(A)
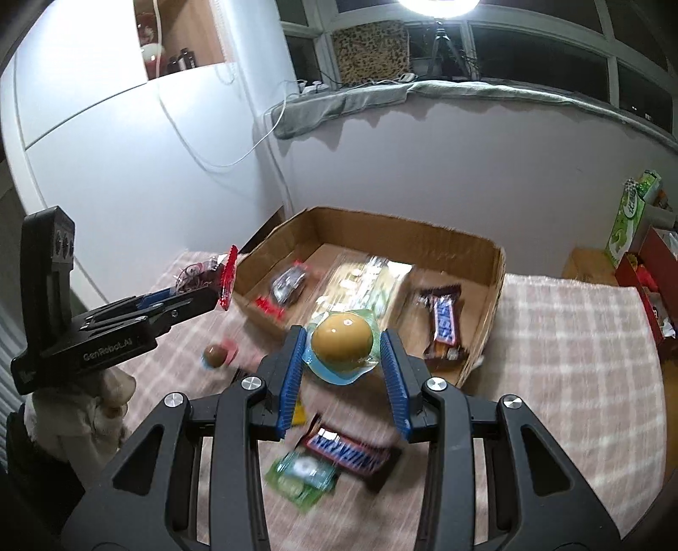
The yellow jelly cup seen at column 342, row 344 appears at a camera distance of 4.2 inches.
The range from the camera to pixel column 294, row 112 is 24.7 inches.
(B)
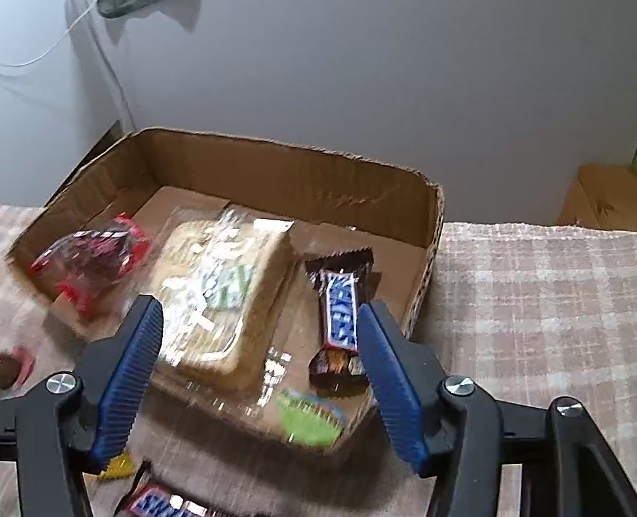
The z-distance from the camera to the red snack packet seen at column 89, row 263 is 8.8 inches.
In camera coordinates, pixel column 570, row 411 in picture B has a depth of 2.8 inches.
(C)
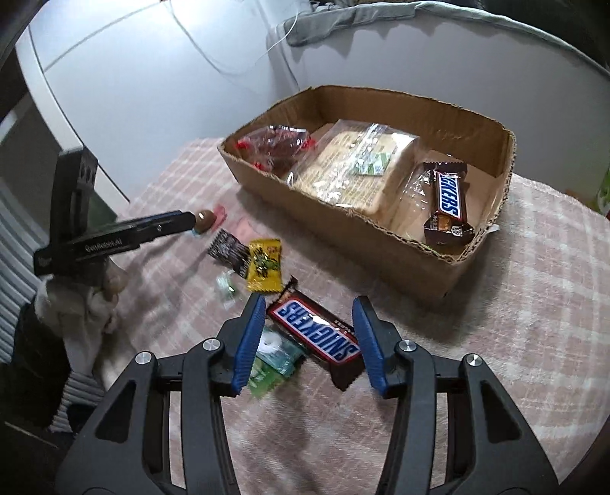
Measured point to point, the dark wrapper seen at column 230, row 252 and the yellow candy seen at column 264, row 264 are 1.5 inches apart.
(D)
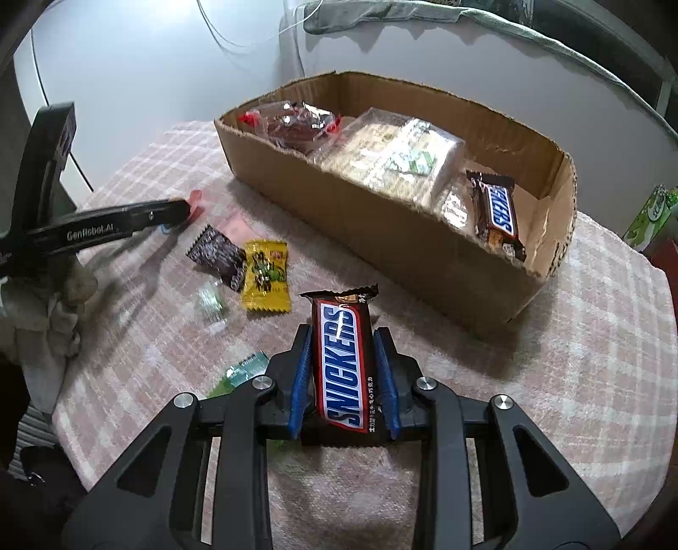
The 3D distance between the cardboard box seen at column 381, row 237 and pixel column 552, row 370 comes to 5.2 inches.
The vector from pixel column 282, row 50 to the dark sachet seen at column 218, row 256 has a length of 27.5 inches.
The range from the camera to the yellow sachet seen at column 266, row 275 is 5.9 inches.
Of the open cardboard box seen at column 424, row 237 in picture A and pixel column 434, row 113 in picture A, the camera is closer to the open cardboard box seen at column 424, row 237 in picture A.
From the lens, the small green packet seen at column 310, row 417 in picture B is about 6.8 inches away.
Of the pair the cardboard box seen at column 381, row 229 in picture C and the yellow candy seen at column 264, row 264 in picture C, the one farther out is the yellow candy.
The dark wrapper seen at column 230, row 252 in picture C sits 8.0 inches from the camera.
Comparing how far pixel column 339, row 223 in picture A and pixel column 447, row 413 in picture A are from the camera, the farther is pixel column 339, row 223 in picture A.
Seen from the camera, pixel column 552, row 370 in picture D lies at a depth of 4.2 inches.
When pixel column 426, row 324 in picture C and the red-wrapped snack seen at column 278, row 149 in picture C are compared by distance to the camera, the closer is pixel column 426, row 324 in picture C.
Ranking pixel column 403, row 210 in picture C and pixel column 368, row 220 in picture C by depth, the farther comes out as pixel column 403, row 210 in picture C.
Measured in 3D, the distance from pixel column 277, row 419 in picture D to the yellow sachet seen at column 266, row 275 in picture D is 3.8 inches.
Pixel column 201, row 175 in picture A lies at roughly 21.5 inches from the camera.
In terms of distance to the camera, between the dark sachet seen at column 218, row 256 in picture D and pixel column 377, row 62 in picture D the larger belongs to pixel column 377, row 62 in picture D.
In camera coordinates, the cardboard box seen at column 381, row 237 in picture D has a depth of 5.0 inches.
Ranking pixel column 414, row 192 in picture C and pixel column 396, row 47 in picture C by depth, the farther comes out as pixel column 396, row 47 in picture C.
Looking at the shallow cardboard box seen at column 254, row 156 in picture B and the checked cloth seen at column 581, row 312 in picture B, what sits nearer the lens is the checked cloth.
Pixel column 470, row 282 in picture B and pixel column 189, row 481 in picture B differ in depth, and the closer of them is pixel column 189, row 481 in picture B.
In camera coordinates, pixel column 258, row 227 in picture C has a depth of 8.9 inches.
